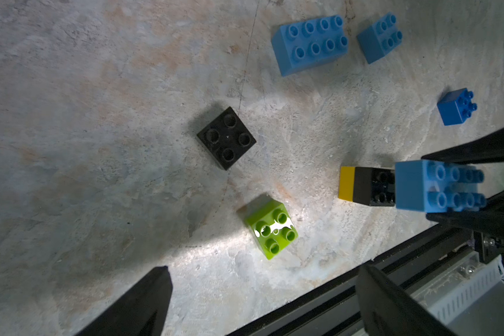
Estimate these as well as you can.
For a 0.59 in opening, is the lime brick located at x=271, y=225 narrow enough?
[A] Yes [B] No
[B] No
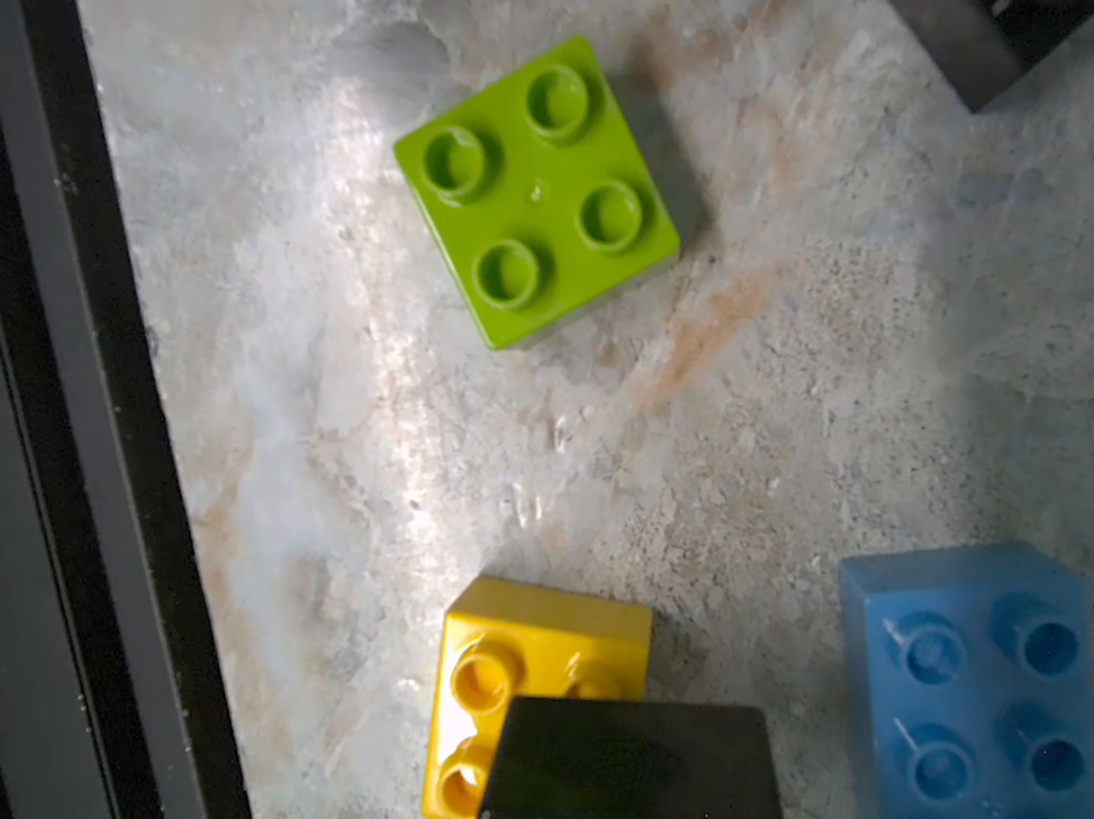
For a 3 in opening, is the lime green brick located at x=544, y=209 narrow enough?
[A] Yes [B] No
[A] Yes
